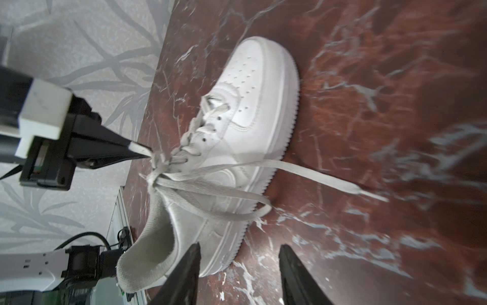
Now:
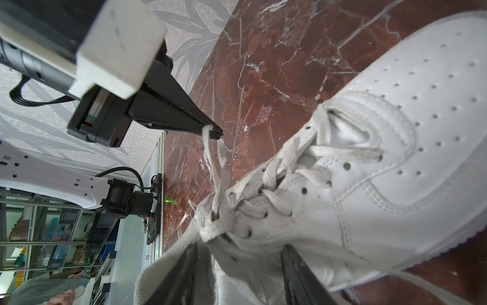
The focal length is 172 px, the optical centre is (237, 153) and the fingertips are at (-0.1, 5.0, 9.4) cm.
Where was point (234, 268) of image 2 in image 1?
[176, 195]
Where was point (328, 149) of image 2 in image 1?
[208, 113]
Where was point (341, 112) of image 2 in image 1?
[211, 96]
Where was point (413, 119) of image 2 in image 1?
[236, 85]
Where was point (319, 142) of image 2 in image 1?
[205, 113]
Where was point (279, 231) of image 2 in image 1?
[196, 165]
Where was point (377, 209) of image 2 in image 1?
[240, 133]
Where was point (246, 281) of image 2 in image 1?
[185, 200]
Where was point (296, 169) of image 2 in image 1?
[196, 130]
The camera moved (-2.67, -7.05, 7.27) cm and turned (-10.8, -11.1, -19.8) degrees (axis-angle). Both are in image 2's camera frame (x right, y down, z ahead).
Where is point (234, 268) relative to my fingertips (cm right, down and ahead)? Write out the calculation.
In image 1: (176, 195)
Lens distortion: small
Corrected for the turn = (176, 195) rotated by (10.8, 11.1, 19.8) degrees = (207, 145)
Parallax in y = 145 - 268 = -123 px
Pixels from centre = 145 - 153 = -8 px
Depth = (focal length × move down - pixels from centre × move ahead) / parallax = (172 × (-7.05) - (-8) × 7.27) / (-123) = (-1212.6 - (-58.16)) / (-123) = -1154.44 / (-123) = 9.4 cm
Right of the camera ≈ -0.2 cm
Down from the camera ≈ 5.8 cm
Offset = (right, down, depth) - fingertips = (-0.2, 5.8, 9.4) - (-0.1, 5.0, 9.4) = (-0.1, 0.8, 0.0) cm
Between the fingers? yes
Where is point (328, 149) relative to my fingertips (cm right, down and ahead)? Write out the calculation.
In image 1: (208, 113)
Lens distortion: small
Corrected for the turn = (208, 113) rotated by (10.8, 11.1, 19.8) degrees = (262, 75)
Parallax in y = 75 - 149 = -74 px
Pixels from centre = 75 - 153 = -78 px
Depth = (focal length × move down - pixels from centre × move ahead) / parallax = (172 × (-7.05) - (-78) × 7.27) / (-74) = (-1212.6 - (-567.06)) / (-74) = -645.54 / (-74) = 8.7 cm
Right of the camera = (x - centre x) × depth / focal length = (328 - 237) × 8.7 / 172 = 4.6 cm
Down from the camera = (y - centre y) × depth / focal length = (149 - 153) × 8.7 / 172 = -0.2 cm
Offset = (right, down, depth) - fingertips = (4.6, -0.2, 8.7) - (-0.1, 5.0, 9.4) = (4.7, -5.2, -0.7) cm
Between the fingers? no
